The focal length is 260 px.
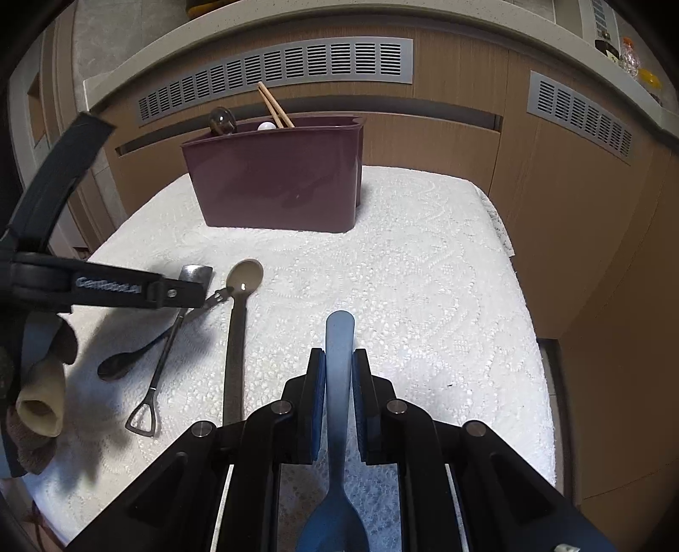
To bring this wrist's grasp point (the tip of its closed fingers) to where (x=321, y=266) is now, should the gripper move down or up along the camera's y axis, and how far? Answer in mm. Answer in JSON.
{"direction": "up", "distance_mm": 54}

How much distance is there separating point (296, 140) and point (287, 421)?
0.661ft

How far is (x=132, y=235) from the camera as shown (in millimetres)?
281

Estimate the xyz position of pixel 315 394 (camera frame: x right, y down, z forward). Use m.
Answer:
(-0.008, 0.037, 0.086)

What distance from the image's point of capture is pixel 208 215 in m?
0.263

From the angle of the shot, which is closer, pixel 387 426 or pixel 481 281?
pixel 387 426

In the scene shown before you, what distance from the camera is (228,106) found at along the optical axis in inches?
14.09

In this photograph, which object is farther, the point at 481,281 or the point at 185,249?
the point at 185,249

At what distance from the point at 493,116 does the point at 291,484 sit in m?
0.490

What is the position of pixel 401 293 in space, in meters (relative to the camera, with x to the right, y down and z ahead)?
(0.048, 0.004, 0.192)

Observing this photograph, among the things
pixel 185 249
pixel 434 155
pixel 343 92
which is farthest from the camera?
pixel 434 155

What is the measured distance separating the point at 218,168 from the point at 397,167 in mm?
291

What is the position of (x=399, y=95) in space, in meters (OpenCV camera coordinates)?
(0.093, -0.290, 0.308)

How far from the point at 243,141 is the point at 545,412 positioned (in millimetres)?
311

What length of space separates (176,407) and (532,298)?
694 mm

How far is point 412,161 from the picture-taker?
38.1 centimetres

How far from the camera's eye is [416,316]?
0.175 meters

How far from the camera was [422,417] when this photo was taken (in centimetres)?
6.9

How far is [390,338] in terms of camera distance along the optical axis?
16.4cm

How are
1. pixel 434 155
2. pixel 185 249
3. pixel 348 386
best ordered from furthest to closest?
pixel 434 155 → pixel 185 249 → pixel 348 386

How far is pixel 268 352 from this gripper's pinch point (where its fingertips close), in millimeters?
54

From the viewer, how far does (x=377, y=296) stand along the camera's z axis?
19.0 cm

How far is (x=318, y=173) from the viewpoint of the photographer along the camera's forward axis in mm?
209

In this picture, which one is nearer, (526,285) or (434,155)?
(434,155)

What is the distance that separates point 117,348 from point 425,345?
0.787 ft

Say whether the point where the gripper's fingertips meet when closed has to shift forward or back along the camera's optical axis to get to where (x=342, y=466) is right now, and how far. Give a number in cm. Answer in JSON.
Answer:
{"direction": "back", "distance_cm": 2.8}

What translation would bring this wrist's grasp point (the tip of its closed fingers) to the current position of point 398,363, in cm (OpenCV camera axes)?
(3.6, 0.9, 2.1)
